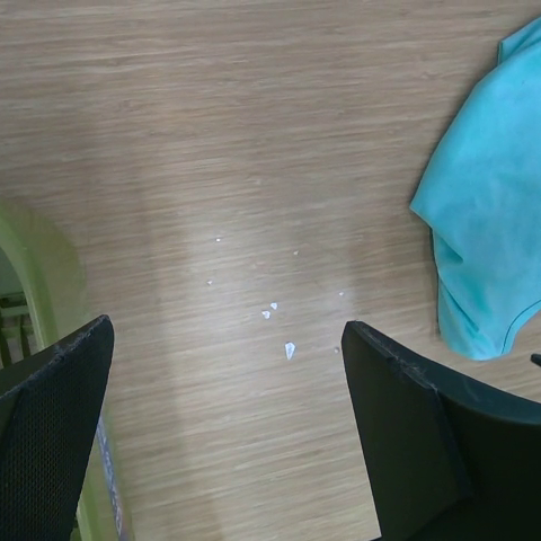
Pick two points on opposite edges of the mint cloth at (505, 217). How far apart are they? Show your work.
True span ≈ 30.1 cm
Endpoints: (505, 40), (505, 353)
Span in pixels = 353 - 40 = 313 px
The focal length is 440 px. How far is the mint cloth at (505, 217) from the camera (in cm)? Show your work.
Depth = focal length * true span / span in pixels = 440 * 30.1 / 313 = 42.3 cm
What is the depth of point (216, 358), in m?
0.40
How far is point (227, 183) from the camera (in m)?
0.38
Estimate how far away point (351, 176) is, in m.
0.40
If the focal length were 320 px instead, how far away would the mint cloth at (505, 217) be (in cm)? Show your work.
Depth = focal length * true span / span in pixels = 320 * 30.1 / 313 = 30.8 cm
